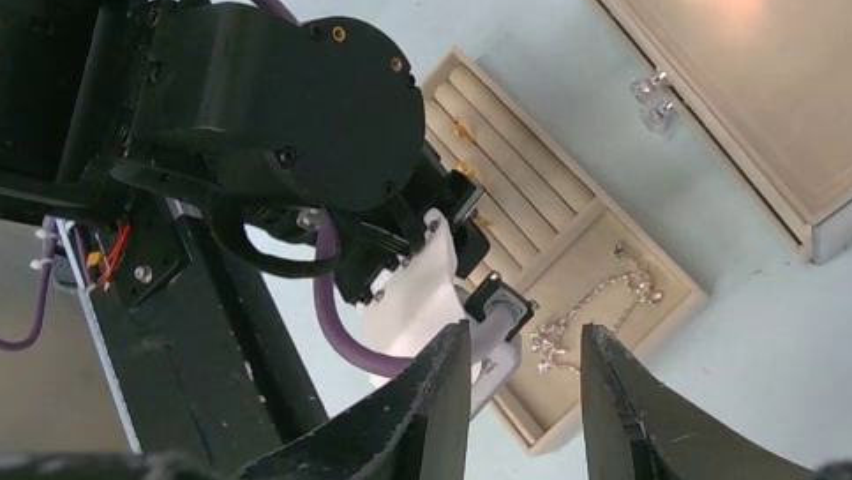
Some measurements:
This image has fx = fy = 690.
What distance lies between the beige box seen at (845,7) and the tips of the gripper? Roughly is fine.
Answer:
approximately 29 centimeters
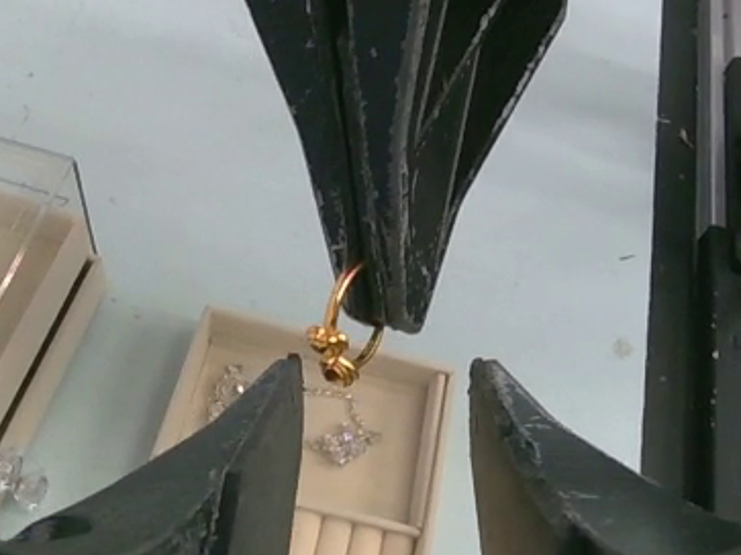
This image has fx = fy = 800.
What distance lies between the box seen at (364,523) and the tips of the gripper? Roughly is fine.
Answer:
approximately 24 centimeters
